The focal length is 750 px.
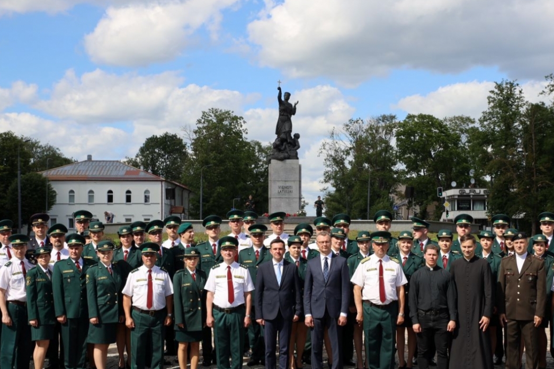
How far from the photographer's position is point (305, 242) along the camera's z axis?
35.3ft

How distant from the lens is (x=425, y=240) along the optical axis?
11.4 m

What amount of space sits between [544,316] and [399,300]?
181 cm

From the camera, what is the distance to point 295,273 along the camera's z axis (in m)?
9.35

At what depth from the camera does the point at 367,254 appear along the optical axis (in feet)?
32.1

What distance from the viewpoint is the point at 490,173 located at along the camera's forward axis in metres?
62.7

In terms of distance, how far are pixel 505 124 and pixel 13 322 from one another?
2445 inches

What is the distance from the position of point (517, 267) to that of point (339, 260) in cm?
222

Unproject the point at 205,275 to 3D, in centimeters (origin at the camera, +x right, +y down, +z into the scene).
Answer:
(-93, 119, 983)

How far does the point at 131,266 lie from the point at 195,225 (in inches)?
1449

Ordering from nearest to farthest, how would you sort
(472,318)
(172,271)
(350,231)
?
1. (472,318)
2. (172,271)
3. (350,231)

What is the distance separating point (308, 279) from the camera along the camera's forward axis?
926cm

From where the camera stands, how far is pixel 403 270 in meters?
9.96

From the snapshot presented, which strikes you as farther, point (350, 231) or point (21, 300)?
point (350, 231)

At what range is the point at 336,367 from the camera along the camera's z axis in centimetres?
904

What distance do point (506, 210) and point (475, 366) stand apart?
56.2m

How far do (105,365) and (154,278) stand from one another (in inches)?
65.8

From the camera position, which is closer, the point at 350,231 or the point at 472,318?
the point at 472,318

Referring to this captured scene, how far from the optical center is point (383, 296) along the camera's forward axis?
9.00 meters

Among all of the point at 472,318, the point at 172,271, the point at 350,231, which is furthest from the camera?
the point at 350,231

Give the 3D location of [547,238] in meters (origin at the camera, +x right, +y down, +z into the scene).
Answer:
(3.83, 0.76, 10.51)

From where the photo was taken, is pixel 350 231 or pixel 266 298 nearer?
pixel 266 298

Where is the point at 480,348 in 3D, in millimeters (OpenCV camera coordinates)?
(2433, 1955, 8847)
